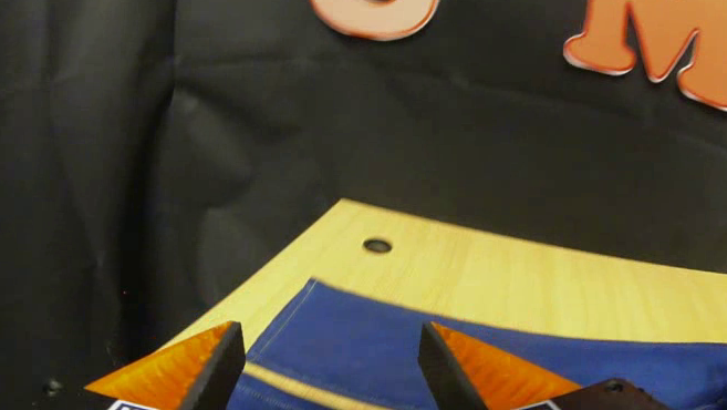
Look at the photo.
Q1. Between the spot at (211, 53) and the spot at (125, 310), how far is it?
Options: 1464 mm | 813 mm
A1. 813 mm

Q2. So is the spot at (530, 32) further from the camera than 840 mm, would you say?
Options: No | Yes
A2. No

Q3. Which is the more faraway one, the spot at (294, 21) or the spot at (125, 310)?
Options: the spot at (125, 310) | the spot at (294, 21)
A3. the spot at (125, 310)

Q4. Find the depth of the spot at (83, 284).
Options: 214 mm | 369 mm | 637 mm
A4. 637 mm

